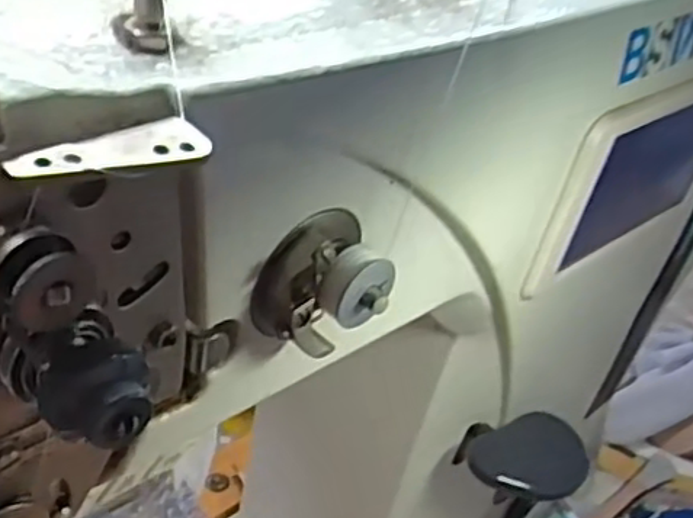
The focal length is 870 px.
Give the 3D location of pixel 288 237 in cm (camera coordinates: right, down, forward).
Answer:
(-1.5, -0.5, 22.5)

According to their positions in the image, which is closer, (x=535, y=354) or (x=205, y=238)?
(x=205, y=238)

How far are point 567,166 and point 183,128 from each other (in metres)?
0.178

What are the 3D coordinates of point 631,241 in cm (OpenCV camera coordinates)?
(15.2, -0.8, 47.5)

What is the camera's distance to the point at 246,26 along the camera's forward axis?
0.208 m

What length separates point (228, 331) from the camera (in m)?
0.231

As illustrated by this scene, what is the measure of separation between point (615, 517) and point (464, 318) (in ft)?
1.058

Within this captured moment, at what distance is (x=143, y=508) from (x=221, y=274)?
15.33 inches

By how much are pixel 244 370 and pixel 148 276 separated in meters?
0.055

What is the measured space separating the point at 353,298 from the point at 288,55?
0.066 meters

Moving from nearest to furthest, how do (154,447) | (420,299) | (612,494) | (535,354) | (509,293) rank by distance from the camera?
(154,447) → (420,299) → (509,293) → (535,354) → (612,494)

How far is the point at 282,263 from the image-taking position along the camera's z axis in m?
0.227

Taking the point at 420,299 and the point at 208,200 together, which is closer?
the point at 208,200

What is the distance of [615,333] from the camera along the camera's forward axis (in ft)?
1.659

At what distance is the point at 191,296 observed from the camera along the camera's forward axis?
0.692 feet

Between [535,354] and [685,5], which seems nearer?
[685,5]

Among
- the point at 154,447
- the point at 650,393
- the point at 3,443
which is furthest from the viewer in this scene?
the point at 650,393

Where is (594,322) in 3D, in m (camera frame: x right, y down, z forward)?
(0.141, 0.037, 0.502)

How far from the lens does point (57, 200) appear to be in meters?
0.166

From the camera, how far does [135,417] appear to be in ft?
0.556

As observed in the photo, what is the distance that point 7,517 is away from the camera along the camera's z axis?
198mm

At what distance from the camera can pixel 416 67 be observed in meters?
0.223

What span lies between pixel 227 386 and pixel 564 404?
1.109ft
